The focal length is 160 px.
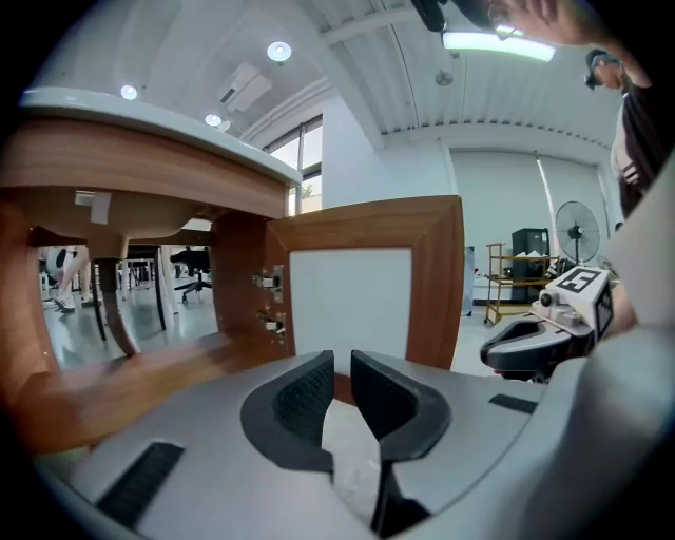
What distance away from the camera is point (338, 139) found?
111.68 inches

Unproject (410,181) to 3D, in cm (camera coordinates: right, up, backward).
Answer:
(116.6, 148.3, -230.3)

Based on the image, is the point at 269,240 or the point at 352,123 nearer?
the point at 269,240

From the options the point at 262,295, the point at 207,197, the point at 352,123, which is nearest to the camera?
the point at 207,197

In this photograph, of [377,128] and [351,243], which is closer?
[351,243]

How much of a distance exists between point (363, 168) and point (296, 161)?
7.272 ft

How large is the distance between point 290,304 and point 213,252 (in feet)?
1.306

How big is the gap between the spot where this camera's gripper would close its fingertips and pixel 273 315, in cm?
21.4

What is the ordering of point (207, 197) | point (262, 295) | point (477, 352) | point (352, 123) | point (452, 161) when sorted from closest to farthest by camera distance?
point (207, 197)
point (262, 295)
point (477, 352)
point (452, 161)
point (352, 123)

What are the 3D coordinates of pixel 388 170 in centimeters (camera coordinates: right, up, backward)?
(84.8, 177.1, -244.6)

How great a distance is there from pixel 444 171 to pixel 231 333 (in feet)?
10.248

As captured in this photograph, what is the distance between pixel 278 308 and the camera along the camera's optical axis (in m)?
0.267

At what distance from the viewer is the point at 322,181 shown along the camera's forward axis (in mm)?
3078

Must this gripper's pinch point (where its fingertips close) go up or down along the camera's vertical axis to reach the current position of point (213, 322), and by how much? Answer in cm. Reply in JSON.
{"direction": "down", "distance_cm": 23.7}

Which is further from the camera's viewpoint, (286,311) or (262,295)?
(262,295)

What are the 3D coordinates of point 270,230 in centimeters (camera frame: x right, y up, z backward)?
(-12.2, 7.3, -26.3)

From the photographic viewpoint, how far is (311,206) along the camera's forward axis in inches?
142.67

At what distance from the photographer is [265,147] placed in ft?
14.691

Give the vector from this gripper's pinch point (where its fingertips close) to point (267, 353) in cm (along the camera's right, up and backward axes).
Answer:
(-15.0, -10.8, -16.8)

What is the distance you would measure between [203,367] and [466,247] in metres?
2.223

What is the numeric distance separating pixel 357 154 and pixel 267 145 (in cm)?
401.8

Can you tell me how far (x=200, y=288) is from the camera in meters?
1.388

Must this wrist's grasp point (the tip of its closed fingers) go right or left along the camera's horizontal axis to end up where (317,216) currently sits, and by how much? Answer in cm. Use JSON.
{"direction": "left", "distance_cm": 3.8}

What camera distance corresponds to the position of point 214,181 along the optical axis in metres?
0.160

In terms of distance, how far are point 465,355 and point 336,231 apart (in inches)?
46.66

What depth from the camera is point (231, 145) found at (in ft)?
0.509

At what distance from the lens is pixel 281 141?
410.7cm
